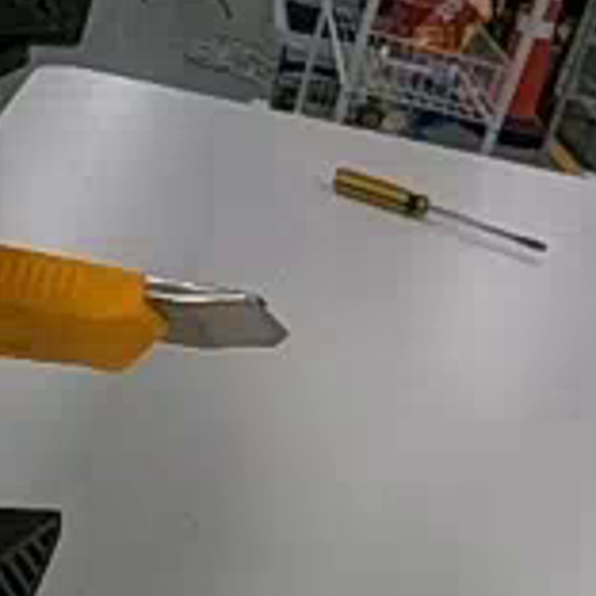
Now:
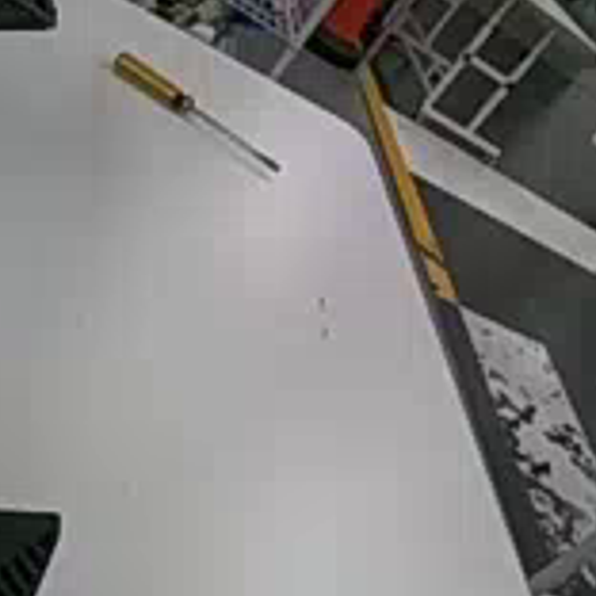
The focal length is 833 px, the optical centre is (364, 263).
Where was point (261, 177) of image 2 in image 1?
[527, 261]
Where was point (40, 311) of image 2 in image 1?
[342, 491]
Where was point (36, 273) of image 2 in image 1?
[324, 442]
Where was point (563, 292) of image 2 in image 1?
out of view
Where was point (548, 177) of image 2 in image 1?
out of view
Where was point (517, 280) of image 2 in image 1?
out of view
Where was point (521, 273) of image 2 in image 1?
out of view
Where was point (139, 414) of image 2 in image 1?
out of view
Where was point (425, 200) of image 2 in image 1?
out of view
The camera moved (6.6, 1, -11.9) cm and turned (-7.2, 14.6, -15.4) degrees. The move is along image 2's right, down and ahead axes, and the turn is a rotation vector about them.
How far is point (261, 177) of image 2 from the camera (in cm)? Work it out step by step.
Same point in image 1: (527, 261)
Lens distortion: small
With the camera's turn undone = (527, 261) rotated by (7.2, -14.6, 15.4) degrees = (324, 172)
Parallax in x = 324 - 261 = 63 px
Pixels from centre = 324 - 364 = -40 px
Depth = (focal length * move right - pixels from centre * move ahead) / parallax = (833 * 6.6 - (-40) * (-11.9)) / 63 = (5497.8 - 476) / 63 = 5021.8 / 63 = 79.7 cm
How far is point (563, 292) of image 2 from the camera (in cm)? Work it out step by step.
Same point in image 1: out of view, so can't triangulate
Depth ~ 335.1 cm
